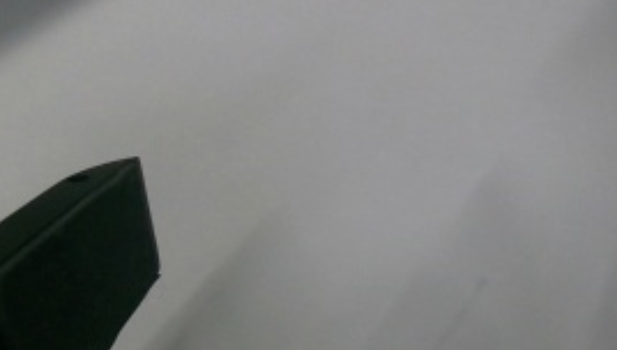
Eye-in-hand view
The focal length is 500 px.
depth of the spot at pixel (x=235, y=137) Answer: I'd say 143 millimeters.
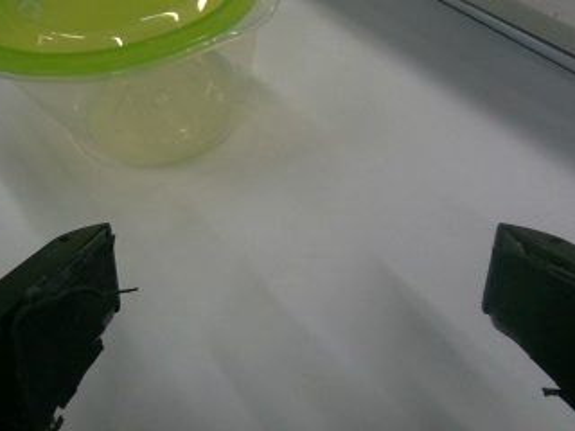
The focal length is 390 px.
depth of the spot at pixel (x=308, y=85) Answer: I'd say 174 millimeters.
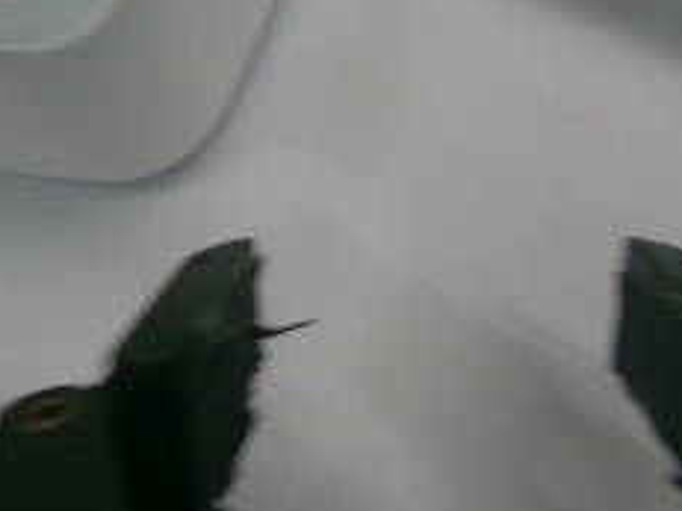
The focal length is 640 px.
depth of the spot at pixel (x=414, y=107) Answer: I'd say 158 millimeters.
